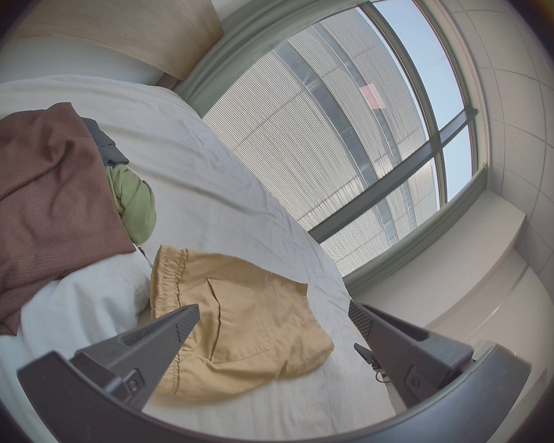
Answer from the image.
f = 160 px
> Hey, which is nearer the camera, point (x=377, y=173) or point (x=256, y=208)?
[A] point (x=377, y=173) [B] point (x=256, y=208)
[B]
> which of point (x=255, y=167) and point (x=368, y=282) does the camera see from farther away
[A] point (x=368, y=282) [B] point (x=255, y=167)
[A]
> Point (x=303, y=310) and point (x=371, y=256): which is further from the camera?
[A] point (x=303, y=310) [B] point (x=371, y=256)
[B]
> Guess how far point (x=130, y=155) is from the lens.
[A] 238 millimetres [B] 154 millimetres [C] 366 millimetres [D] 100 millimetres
[A]
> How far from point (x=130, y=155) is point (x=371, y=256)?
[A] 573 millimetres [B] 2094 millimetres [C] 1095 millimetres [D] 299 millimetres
[B]
